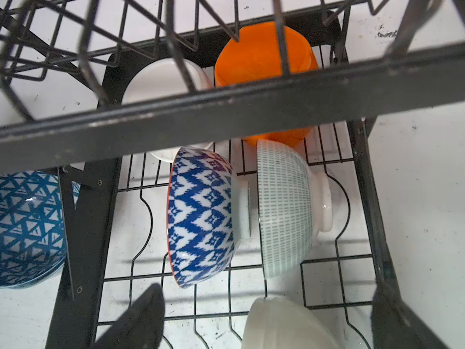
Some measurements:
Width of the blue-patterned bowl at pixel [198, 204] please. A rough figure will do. About 65 mm.
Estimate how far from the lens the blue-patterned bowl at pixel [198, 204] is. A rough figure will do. About 194 mm.
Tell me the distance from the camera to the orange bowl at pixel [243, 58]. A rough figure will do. About 250 mm.
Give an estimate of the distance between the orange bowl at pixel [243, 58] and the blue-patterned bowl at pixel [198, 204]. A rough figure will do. About 134 mm.
